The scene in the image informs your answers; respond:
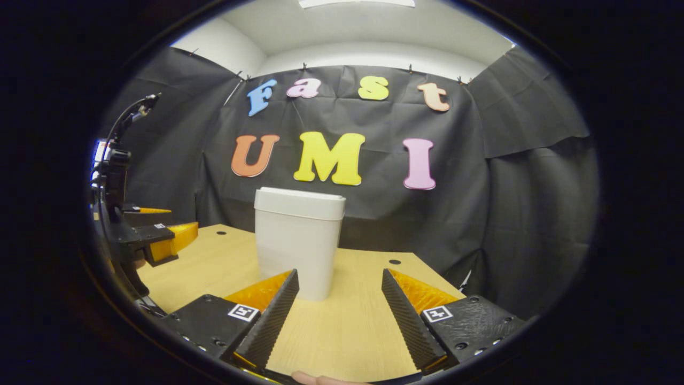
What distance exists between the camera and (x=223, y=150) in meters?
0.885

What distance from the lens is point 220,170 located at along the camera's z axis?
87.5cm

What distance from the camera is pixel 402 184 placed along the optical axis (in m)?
0.810

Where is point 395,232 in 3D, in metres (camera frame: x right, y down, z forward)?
(0.252, 0.197, 0.819)

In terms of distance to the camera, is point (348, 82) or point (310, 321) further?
point (348, 82)

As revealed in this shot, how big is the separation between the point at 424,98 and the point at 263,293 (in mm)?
1191

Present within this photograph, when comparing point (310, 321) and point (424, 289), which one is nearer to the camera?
point (424, 289)

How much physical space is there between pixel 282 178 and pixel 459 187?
0.952 metres

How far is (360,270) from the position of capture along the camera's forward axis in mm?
589

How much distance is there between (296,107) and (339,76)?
1.351 feet

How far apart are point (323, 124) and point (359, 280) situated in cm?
88.2

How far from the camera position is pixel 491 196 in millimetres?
672

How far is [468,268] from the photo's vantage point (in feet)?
2.384

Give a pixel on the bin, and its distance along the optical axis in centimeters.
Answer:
[298,243], 33.3 centimeters

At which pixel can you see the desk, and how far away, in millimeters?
(347, 325), 272 millimeters

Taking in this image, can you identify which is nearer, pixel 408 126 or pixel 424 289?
pixel 424 289

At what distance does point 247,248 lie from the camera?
0.612 metres

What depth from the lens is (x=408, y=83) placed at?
835mm

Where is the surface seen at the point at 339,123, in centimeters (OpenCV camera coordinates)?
(-3.3, -47.4, 87.9)
